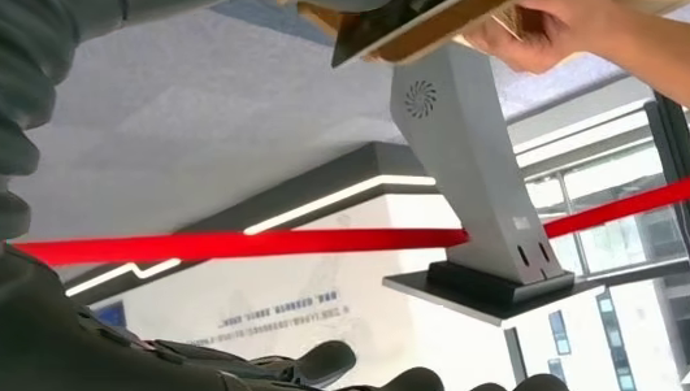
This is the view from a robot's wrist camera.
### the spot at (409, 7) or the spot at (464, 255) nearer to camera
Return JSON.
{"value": "spot at (409, 7)"}

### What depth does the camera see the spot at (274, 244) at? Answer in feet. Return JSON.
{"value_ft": 3.1}

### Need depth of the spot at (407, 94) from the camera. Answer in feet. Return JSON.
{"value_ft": 4.3}

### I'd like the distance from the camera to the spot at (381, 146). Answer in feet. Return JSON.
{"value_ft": 10.0}

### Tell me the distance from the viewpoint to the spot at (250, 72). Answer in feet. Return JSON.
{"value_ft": 7.0}

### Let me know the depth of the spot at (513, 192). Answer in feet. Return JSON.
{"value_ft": 4.0}

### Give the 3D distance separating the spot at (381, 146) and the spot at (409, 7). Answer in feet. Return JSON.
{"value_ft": 9.6}

